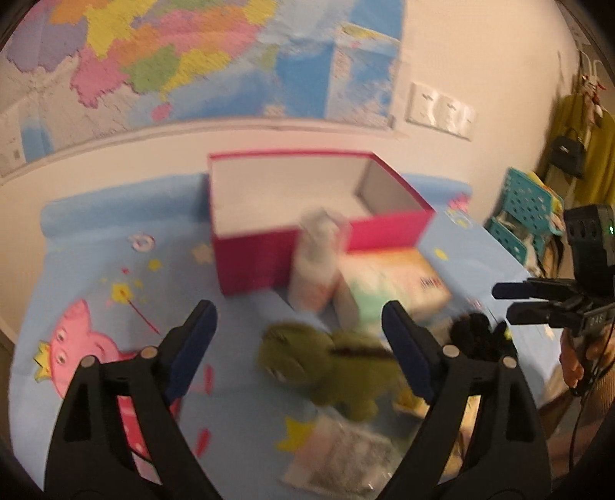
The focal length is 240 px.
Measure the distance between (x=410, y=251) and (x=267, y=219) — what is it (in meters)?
0.215

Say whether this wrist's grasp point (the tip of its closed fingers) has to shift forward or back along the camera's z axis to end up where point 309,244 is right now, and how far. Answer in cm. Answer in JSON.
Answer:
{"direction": "forward", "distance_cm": 7.2}

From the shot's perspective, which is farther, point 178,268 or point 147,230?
point 147,230

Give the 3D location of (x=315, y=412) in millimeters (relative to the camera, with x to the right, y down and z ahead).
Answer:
(15, 150, 169)

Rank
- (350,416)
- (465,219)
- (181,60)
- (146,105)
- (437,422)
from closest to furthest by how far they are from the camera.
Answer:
1. (437,422)
2. (350,416)
3. (181,60)
4. (146,105)
5. (465,219)

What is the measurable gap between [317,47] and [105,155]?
0.396 m

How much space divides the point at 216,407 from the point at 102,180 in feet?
1.346

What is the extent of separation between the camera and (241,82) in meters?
0.294

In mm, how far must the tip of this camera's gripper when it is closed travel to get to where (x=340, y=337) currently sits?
77

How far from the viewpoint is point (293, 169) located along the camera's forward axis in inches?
14.53

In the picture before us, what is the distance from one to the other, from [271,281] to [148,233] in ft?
0.733

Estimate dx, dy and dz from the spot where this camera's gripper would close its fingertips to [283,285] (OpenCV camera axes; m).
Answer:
(-0.018, 0.017, 0.150)

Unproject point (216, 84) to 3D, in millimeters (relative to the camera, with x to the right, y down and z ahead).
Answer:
(-123, -238, 285)

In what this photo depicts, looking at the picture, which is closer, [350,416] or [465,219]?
[350,416]

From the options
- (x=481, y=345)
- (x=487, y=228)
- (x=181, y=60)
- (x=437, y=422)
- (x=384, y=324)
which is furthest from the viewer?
(x=487, y=228)

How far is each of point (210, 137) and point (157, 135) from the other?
92 millimetres

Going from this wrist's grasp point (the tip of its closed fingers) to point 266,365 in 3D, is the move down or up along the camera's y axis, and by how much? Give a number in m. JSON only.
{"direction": "down", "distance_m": 0.058}

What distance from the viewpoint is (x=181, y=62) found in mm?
243

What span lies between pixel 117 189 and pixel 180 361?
39.7cm

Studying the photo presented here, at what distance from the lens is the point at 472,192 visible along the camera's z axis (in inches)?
21.63

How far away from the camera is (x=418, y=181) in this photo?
480 mm

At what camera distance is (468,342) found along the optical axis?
0.640 feet

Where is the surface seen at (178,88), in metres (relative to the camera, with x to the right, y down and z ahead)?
(-0.181, -0.232, 0.269)

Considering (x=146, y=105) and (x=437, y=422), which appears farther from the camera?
(x=146, y=105)

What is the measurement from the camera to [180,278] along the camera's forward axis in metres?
0.268

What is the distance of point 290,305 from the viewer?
26.2 cm

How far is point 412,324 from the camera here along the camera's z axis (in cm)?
8.8
